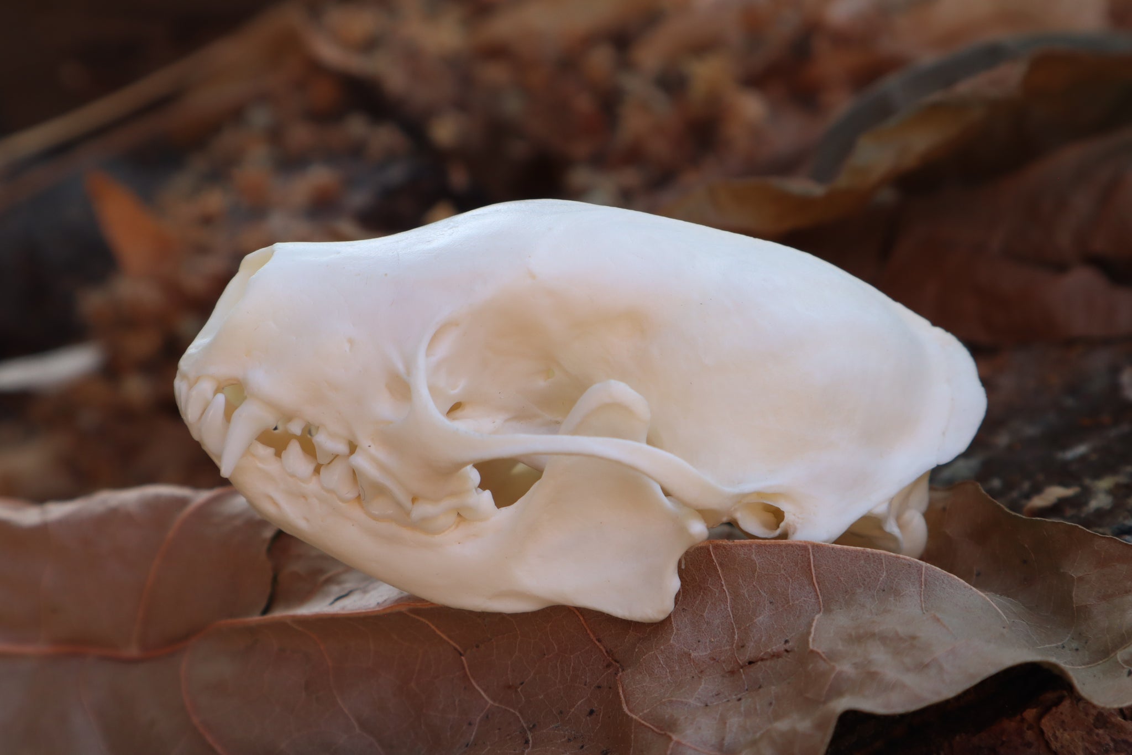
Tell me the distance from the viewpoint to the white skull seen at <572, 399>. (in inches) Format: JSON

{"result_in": 4.1}

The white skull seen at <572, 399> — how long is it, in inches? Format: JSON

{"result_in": 2.8}

